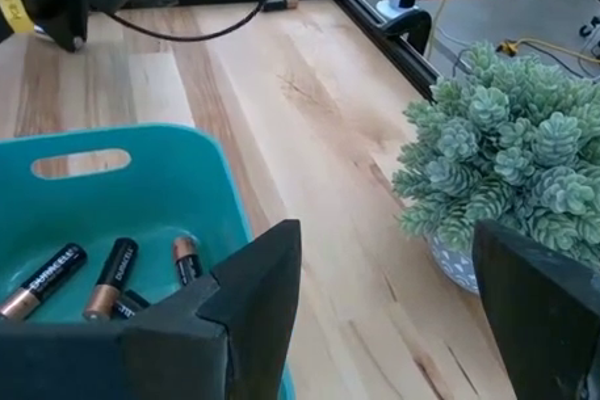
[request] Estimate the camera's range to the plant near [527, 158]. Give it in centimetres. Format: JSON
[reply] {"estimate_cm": 20.1}
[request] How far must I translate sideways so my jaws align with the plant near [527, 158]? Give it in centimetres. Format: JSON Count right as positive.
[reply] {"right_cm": 7.5}
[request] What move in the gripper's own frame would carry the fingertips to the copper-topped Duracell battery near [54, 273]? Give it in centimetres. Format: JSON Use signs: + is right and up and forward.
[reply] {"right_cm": -17.2, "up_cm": -8.2, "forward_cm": 10.1}
